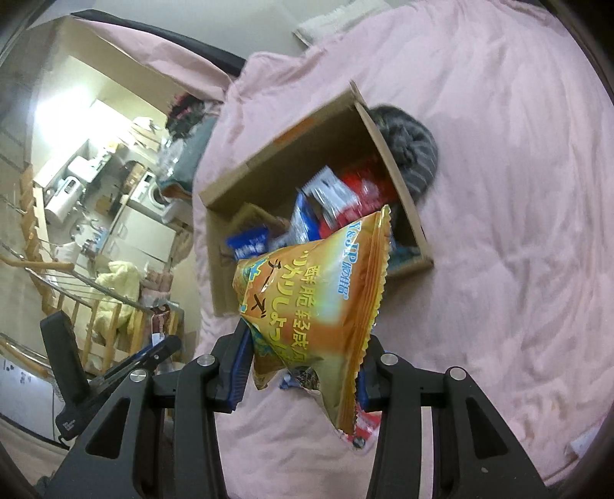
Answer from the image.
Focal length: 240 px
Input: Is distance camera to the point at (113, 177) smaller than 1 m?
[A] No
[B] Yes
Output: A
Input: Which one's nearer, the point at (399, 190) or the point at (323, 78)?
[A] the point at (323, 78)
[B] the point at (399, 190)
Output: B
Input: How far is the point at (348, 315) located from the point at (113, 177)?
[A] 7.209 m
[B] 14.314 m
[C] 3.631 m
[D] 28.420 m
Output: C
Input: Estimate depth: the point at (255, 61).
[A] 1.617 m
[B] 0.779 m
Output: B
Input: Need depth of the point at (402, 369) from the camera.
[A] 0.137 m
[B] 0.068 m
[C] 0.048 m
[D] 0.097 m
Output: B
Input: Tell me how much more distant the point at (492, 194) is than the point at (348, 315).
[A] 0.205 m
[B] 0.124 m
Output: B
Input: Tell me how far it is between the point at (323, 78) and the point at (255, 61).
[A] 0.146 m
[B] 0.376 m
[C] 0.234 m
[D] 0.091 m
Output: B
